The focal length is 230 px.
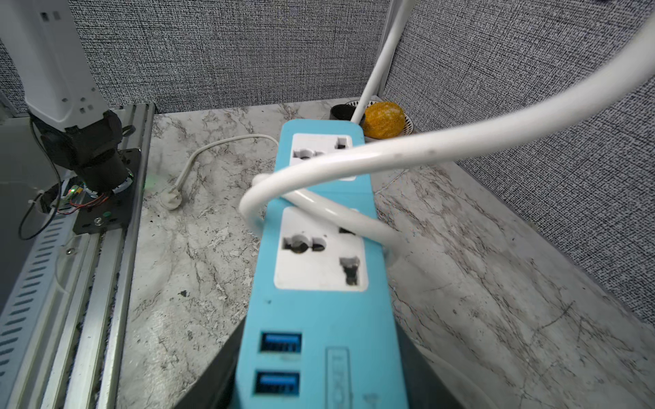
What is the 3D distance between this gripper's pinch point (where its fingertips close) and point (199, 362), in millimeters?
265

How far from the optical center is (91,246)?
1.163 feet

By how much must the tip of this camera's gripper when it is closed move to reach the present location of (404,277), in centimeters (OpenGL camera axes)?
(13.6, -7.1, -28.4)

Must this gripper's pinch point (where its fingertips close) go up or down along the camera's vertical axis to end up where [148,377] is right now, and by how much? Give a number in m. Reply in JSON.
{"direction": "down", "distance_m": 0.138}

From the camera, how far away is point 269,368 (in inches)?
2.37

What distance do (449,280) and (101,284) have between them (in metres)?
0.528

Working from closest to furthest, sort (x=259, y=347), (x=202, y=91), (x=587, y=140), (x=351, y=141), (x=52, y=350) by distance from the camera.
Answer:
(x=259, y=347) < (x=351, y=141) < (x=52, y=350) < (x=587, y=140) < (x=202, y=91)

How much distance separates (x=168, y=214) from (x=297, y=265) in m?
0.428

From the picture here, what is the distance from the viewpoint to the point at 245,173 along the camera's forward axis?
50.9 cm

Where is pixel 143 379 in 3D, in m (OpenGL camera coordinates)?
(-0.197, -0.189, -0.255)

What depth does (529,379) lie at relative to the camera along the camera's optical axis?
299mm

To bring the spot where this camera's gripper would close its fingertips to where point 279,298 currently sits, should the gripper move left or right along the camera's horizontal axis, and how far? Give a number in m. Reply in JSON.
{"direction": "left", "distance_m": 0.017}

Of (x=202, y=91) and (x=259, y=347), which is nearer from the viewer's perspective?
(x=259, y=347)

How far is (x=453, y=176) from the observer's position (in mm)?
585

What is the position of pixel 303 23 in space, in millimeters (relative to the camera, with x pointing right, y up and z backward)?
(-49, 491, -685)

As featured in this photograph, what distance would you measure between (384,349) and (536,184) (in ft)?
1.951

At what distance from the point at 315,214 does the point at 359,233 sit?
0.058 feet

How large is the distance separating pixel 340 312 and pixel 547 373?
427mm

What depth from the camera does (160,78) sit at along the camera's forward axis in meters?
0.641

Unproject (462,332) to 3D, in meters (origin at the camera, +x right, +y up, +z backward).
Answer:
(0.206, -0.180, -0.329)

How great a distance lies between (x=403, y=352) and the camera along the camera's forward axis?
0.073 m

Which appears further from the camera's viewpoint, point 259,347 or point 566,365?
point 566,365

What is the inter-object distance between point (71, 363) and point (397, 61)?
1017 millimetres

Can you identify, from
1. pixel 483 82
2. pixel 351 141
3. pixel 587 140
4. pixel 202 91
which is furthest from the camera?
pixel 202 91

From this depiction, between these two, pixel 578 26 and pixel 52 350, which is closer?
pixel 52 350

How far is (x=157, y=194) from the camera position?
0.438 m

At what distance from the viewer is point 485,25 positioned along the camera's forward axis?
0.539 metres
